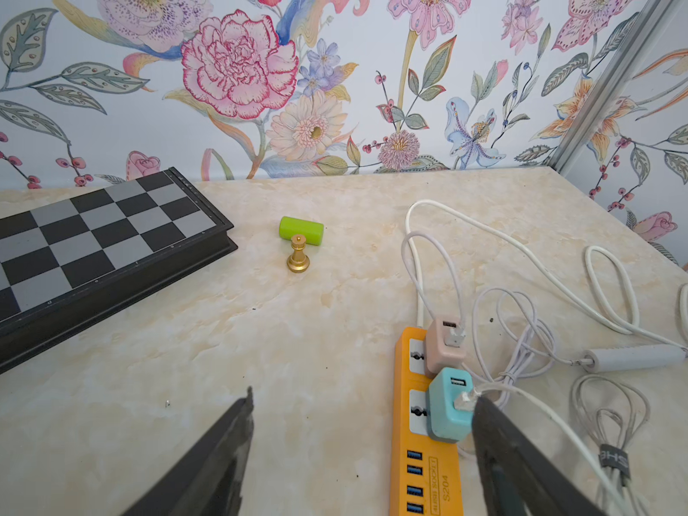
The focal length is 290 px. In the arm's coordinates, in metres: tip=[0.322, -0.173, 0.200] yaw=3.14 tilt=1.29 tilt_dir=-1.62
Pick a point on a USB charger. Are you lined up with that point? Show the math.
USB charger: at (446, 353)
Where the gripper would land if lowered vertically: (324, 510)
Error right in the picture: about 0.090 m
Error up in the picture: about 0.089 m
Picture right, in the arm's axes = (cos(yaw), sin(yaw)) = (cos(3.14), sin(3.14)) = (-1.000, 0.002)
Picture up, in the arm's axes = (-sin(yaw), cos(yaw)) = (-0.002, -1.000)
Move = error right * picture right + error up * picture up = 0.090 * (-1.000, 0.002) + 0.089 * (-0.002, -1.000) = (-0.090, -0.089) m
New position = tip + move = (0.322, -0.173) + (-0.090, -0.089) = (0.232, -0.262) m
Length of the move = sqrt((-0.090)^2 + (-0.089)^2) = 0.127 m
Lined up (within 0.02 m)? 0.127 >= 0.02, so no
